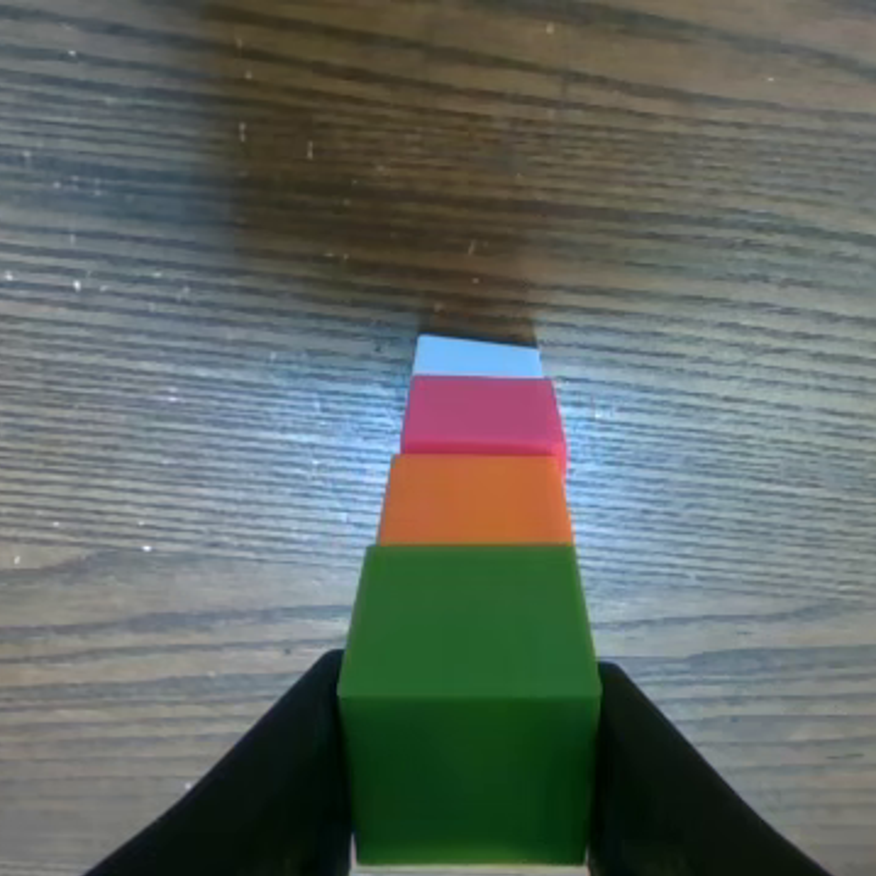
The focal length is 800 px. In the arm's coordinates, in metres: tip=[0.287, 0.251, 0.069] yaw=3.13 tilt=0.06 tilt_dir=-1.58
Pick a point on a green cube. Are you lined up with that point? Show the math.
Green cube: at (469, 640)
Going straight down, the gripper lands at: (467, 692)
Gap right in the image ≈ 0.000 m
Gap up in the image ≈ 0.017 m
Image right, in the arm's axes = (cos(yaw), sin(yaw)) = (cos(3.13), sin(3.13)) = (-1.000, 0.012)
Image up, in the arm's axes = (-sin(yaw), cos(yaw)) = (-0.012, -1.000)
Move = gap right · image right + gap up · image up = 0.000 · (-1.000, 0.012) + 0.017 · (-0.012, -1.000) = (0.000, -0.017) m
Target = tip + move = (0.287, 0.251) + (0.000, -0.017) = (0.287, 0.234) m
Length of the move = √(0.000² + (-0.017)²) = 0.017 m
Lined up (within 0.02 m)? 0.017 < 0.02, so yes
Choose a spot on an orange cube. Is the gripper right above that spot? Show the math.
Orange cube: at (474, 499)
Going straight down, the gripper lands at: (467, 692)
Gap right in the image ≈ 0.001 m
Gap up in the image ≈ 0.019 m
Image right, in the arm's axes = (cos(yaw), sin(yaw)) = (cos(3.13), sin(3.13)) = (-1.000, 0.012)
Image up, in the arm's axes = (-sin(yaw), cos(yaw)) = (-0.012, -1.000)
Move = gap right · image right + gap up · image up = 0.001 · (-1.000, 0.012) + 0.019 · (-0.012, -1.000) = (-0.001, -0.019) m
Target = tip + move = (0.287, 0.251) + (-0.001, -0.019) = (0.286, 0.232) m
Length of the move = √((-0.001)² + (-0.019)²) = 0.019 m
Lined up (within 0.02 m)? 0.019 < 0.02, so yes
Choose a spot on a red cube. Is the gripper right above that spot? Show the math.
Red cube: at (481, 418)
Going straight down, the gripper lands at: (467, 692)
Gap right in the image ≈ 0.001 m
Gap up in the image ≈ 0.021 m
Image right, in the arm's axes = (cos(yaw), sin(yaw)) = (cos(3.13), sin(3.13)) = (-1.000, 0.012)
Image up, in the arm's axes = (-sin(yaw), cos(yaw)) = (-0.012, -1.000)
Move = gap right · image right + gap up · image up = 0.001 · (-1.000, 0.012) + 0.021 · (-0.012, -1.000) = (-0.001, -0.021) m
Target = tip + move = (0.287, 0.251) + (-0.001, -0.021) = (0.286, 0.230) m
Length of the move = √((-0.001)² + (-0.021)²) = 0.021 m
Lined up (within 0.02 m)? 0.021 ≥ 0.02, so no
